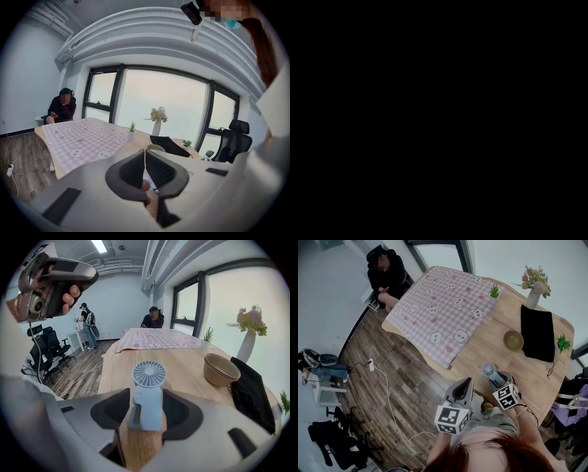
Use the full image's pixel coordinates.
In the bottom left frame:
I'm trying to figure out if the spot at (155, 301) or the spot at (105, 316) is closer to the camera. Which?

The spot at (155, 301)

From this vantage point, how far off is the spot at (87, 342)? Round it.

Approximately 2.6 m

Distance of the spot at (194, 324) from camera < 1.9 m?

Yes

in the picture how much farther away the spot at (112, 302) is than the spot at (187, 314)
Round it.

Approximately 0.9 m

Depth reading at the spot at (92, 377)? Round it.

Approximately 1.0 m

